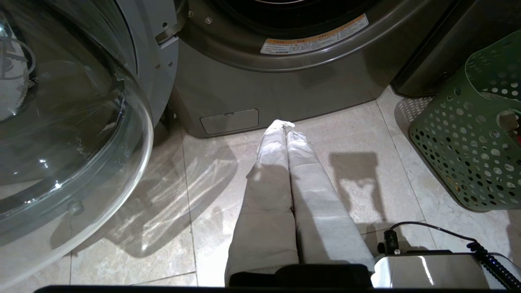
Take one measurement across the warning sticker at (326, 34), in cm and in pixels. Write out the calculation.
Physical size ≈ 23.8 cm
Edges: (260, 52), (368, 24)
Size in the image = √((368 - 260)² + (52 - 24)²) = 112 px
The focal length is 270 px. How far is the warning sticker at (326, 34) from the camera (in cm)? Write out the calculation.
Depth = focal length · physical size / size in the image = 270 · 23.8 / 112 = 57.4 cm
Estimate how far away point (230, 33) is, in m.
0.497
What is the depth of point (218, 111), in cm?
68.7
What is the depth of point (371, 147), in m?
0.830
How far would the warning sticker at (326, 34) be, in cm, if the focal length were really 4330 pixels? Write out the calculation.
Depth = focal length · physical size / size in the image = 4330 · 23.8 / 112 = 920.1 cm
